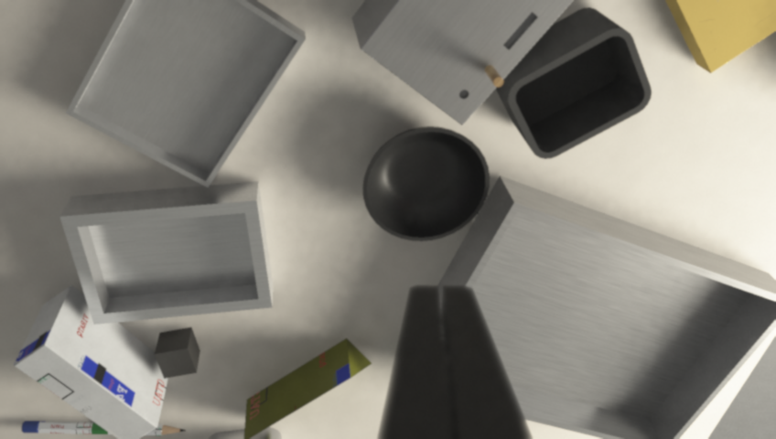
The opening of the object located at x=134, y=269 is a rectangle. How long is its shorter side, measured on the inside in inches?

2.9

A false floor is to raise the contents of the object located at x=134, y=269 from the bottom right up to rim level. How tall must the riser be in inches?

0.7

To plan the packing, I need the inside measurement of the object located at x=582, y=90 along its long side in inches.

2.9

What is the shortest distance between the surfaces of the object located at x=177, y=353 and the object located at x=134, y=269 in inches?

1.3

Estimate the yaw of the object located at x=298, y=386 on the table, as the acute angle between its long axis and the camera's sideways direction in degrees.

34

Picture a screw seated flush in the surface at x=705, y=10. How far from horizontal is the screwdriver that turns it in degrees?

90

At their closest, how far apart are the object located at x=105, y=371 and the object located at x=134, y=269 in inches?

0.2

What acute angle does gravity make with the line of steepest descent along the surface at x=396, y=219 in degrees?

30

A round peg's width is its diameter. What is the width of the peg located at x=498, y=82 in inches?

0.2

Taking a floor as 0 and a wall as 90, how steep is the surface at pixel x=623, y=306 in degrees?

0

